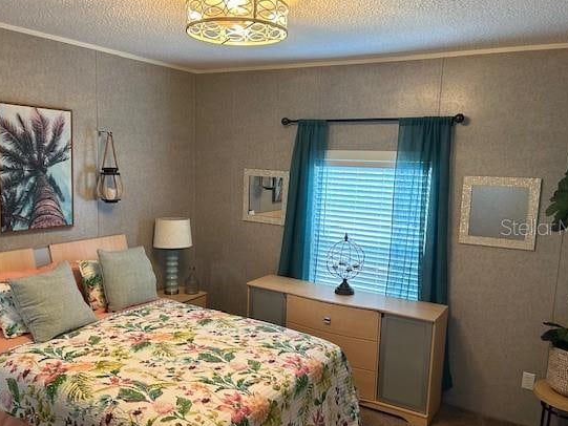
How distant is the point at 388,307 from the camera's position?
3470 millimetres

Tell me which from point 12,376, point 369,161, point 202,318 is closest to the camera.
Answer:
point 12,376

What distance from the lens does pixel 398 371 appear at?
342 centimetres

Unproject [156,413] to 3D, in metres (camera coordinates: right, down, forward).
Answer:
(-0.53, 0.84, 2.02)

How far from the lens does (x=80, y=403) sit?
2144mm

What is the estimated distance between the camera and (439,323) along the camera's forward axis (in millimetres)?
3350

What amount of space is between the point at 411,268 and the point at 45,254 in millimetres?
2652

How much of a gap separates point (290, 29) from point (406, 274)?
6.37 feet

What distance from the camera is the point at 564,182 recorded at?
299 cm

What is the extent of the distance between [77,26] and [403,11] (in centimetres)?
198

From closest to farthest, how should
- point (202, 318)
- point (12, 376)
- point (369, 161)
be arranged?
point (12, 376) → point (202, 318) → point (369, 161)

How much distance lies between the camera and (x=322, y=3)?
8.16 feet

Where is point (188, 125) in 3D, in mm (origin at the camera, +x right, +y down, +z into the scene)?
(-903, -826, 4628)

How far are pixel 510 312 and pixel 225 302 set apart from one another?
2471 millimetres

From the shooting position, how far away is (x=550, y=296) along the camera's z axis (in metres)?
3.31

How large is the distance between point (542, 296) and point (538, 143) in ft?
3.32

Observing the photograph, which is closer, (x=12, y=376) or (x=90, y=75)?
(x=12, y=376)

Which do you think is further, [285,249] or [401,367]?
[285,249]

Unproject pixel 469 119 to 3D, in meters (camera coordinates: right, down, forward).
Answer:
(1.29, -0.65, 3.49)

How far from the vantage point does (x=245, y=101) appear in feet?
14.5

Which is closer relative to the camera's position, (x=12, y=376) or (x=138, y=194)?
(x=12, y=376)

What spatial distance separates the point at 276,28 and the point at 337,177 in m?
1.95

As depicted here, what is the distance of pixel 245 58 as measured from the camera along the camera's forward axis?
3956 millimetres
